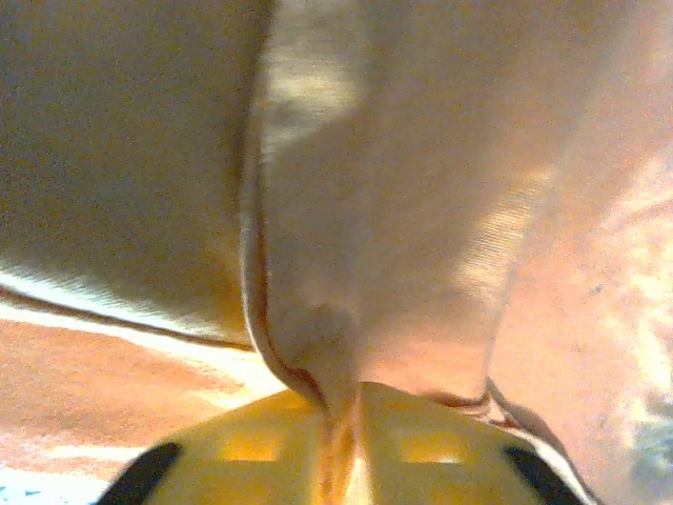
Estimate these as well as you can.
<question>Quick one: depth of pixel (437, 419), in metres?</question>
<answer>Maybe 0.072 m.</answer>
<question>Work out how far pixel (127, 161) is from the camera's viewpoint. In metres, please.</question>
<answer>It's roughly 0.067 m from the lens.</answer>
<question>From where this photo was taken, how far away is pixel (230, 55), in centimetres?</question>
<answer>That's 6.3 cm.</answer>
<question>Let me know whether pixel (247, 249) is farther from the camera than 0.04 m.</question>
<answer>yep</answer>
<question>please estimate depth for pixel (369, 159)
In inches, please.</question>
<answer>3.2 in.</answer>
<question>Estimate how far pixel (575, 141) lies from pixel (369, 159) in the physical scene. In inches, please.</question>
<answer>About 2.0 in.</answer>
